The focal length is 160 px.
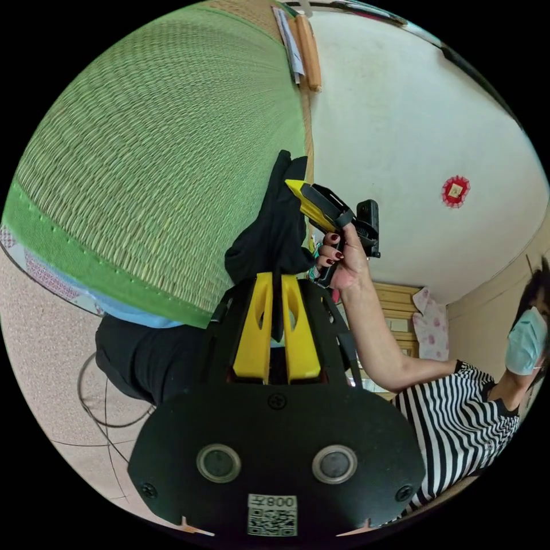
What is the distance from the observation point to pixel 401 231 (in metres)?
1.301

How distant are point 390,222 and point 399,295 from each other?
137.1 centimetres

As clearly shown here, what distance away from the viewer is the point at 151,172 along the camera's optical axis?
6.8 centimetres

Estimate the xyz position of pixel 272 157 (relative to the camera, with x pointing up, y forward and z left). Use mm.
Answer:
(250, 277, 11)

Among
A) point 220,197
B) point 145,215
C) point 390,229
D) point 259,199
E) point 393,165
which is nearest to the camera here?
point 145,215

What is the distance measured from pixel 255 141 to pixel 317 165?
107.2cm

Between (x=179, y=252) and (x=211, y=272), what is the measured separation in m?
0.047

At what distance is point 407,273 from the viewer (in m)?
1.858

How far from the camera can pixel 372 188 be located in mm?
1028

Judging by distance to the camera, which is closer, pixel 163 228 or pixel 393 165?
pixel 163 228

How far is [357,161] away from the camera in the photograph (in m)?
0.873

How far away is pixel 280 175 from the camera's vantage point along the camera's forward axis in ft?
0.910

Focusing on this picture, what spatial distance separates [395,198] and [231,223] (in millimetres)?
1461

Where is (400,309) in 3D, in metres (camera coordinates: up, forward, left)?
(-0.439, 1.967, -1.805)

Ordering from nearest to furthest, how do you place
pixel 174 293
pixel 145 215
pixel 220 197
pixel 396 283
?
pixel 145 215 → pixel 174 293 → pixel 220 197 → pixel 396 283

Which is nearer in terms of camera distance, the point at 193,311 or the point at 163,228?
the point at 163,228

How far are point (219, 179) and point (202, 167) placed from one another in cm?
2.7

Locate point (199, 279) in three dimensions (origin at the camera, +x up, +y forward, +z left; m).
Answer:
(0.001, 0.135, 0.071)

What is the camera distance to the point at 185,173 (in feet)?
0.316

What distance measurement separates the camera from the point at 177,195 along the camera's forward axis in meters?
0.096

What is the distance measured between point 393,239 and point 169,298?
1917 mm

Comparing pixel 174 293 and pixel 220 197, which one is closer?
pixel 174 293

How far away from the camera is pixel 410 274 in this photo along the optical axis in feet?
6.067
